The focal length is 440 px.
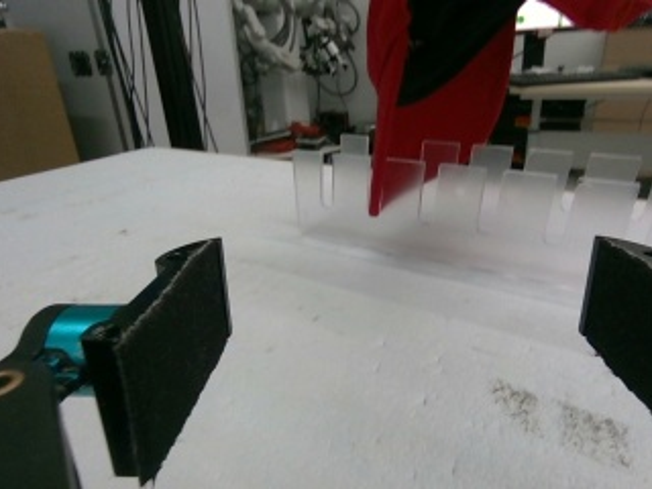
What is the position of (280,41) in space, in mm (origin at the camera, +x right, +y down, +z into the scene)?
(-306, -1384, 3041)

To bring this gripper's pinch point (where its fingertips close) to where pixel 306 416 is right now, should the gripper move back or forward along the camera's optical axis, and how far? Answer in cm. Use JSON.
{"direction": "forward", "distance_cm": 7.2}

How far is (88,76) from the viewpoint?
212.6 centimetres

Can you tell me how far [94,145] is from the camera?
2.279 meters

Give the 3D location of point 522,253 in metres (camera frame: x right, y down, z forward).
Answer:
(0.118, 0.005, 0.258)

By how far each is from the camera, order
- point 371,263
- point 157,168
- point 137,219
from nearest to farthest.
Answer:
point 371,263 < point 137,219 < point 157,168

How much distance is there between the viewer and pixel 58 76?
221.2cm

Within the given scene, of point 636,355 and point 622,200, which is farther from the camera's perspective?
point 622,200

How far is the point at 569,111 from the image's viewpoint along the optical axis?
203.1 cm

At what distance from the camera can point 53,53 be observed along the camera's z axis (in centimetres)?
216.8

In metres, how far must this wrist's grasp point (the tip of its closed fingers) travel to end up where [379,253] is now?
0.204

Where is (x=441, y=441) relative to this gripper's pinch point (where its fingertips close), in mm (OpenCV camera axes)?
(27, 69, 55)

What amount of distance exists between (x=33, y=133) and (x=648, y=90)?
2.201 meters

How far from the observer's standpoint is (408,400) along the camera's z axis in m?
0.187

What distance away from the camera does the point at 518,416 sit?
6.83 inches

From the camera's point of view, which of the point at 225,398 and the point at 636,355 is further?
the point at 225,398

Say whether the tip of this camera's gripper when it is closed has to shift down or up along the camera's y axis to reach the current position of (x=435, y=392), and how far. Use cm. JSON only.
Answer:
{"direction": "down", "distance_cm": 5.8}

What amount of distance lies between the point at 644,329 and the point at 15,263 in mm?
387

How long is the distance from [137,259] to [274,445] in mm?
203

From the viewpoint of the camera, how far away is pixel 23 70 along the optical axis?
177.4cm

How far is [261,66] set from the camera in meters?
3.119

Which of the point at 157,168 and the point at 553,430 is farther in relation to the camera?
the point at 157,168

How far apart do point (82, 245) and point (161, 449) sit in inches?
13.02

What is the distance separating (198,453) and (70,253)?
0.239 m

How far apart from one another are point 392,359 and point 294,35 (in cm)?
320.7

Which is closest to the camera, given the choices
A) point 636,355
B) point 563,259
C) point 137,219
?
point 636,355

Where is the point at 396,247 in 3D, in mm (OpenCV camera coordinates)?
(50, 2, 308)
